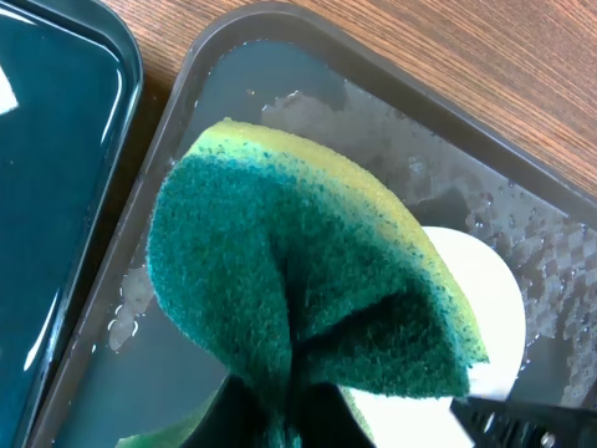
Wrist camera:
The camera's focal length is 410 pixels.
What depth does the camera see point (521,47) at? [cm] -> 25.0 cm
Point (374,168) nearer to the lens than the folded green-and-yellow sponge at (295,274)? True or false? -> False
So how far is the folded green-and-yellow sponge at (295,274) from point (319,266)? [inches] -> 0.2 in
